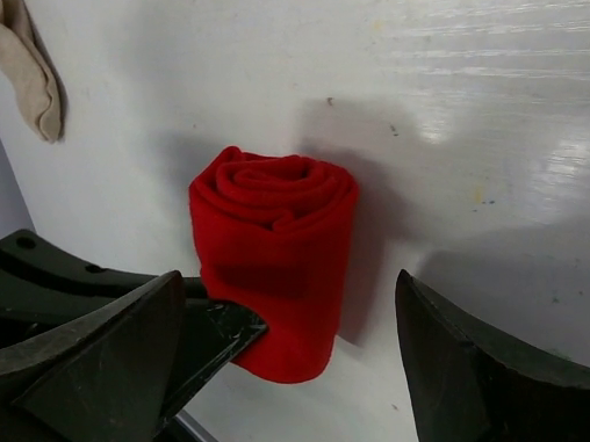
the spot at pixel [71, 404] observed depth: 81 millimetres
point-to-point distance the spot at pixel [237, 130]–the spot at pixel [187, 289]: 69 millimetres
the spot at pixel [237, 130] depth from viewpoint: 195 millimetres
depth to the spot at pixel [388, 407]: 191 millimetres
viewer distance to the spot at pixel [416, 58]: 125 millimetres
larger camera distance the spot at pixel [187, 289] or the spot at pixel [504, 258]: the spot at pixel [187, 289]
the spot at pixel [563, 321] z-depth: 121 millimetres
